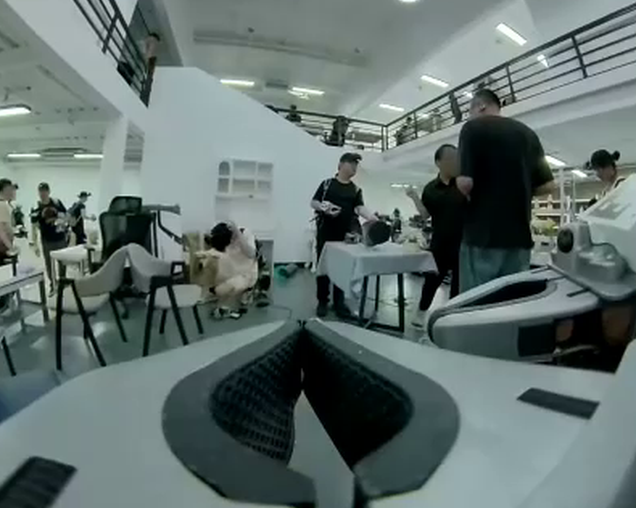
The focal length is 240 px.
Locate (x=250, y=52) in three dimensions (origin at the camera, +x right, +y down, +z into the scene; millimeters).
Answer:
(-2002, -6025, 5571)

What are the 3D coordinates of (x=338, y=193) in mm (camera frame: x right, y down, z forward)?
(231, -645, 2564)

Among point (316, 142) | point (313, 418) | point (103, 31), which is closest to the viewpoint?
point (313, 418)

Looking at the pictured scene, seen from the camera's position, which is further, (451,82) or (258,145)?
(451,82)

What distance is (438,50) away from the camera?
464.0cm

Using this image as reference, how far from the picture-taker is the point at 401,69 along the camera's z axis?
5.833 metres

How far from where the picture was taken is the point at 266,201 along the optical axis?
418.6cm

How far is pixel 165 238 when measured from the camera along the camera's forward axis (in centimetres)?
274.3

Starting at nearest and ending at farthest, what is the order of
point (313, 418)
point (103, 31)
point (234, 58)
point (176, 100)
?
point (313, 418), point (103, 31), point (176, 100), point (234, 58)

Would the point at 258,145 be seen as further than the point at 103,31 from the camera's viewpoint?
Yes

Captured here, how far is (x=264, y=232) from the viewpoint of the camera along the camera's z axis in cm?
400.8

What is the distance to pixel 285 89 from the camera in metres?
7.648

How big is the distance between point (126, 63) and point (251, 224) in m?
3.504

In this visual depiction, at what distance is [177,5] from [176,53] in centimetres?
133.8

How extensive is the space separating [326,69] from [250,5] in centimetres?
350.8

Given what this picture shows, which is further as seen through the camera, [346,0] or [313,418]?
[346,0]

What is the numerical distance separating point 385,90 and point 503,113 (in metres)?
4.827

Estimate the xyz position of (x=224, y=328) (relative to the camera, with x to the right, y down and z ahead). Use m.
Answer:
(-0.846, 0.715, 2.178)

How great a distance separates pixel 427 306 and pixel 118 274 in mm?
2954

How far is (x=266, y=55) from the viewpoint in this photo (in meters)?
5.788

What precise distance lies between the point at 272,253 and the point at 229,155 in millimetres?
1879

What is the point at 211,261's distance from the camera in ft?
8.501

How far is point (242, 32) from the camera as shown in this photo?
185.23 inches
